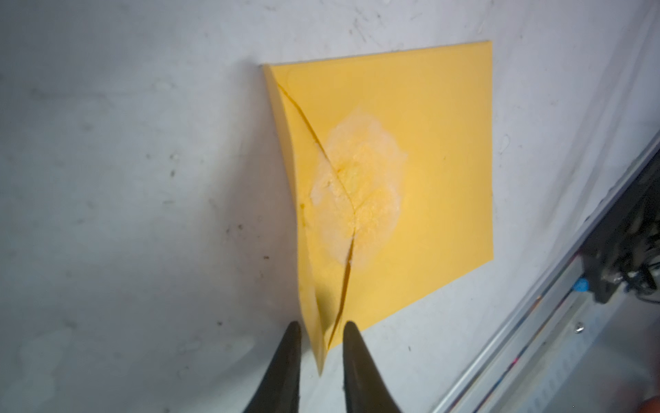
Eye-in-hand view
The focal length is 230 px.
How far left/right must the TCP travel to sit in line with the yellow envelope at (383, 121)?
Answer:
right: 2.4 centimetres
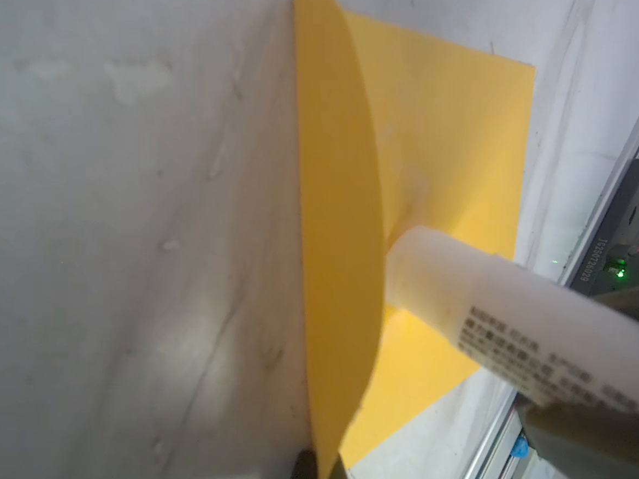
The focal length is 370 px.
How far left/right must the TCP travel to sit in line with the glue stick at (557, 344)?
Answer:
right: 4.8 centimetres
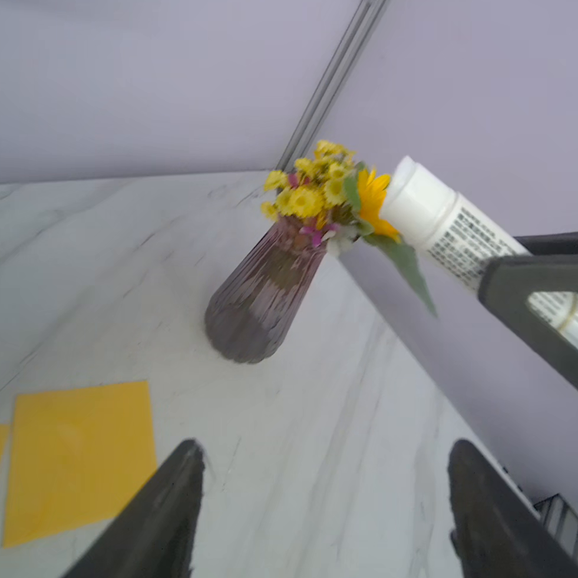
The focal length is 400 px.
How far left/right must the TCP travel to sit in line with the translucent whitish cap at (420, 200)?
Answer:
right: 3.2 centimetres
